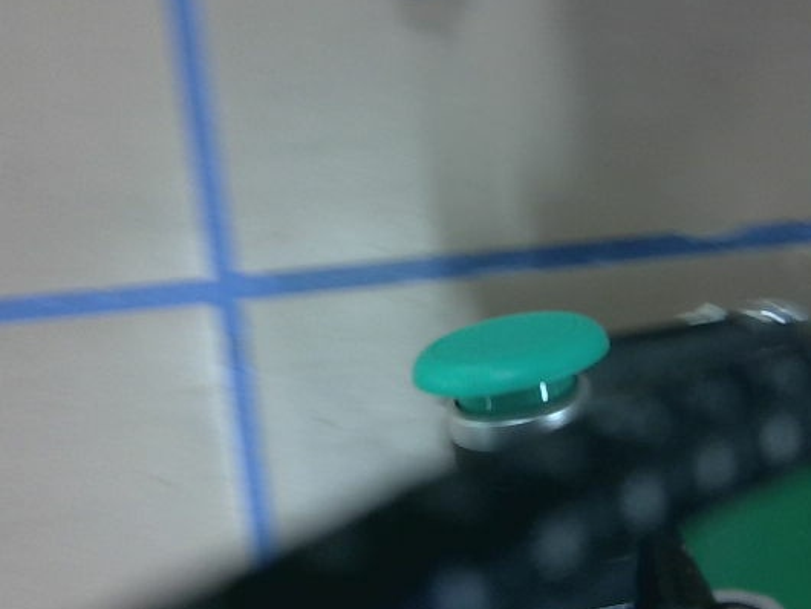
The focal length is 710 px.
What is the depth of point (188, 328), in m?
0.273
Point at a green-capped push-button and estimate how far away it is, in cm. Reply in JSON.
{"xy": [505, 366], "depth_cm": 16.8}
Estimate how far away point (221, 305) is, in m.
0.271
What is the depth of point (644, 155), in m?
0.263
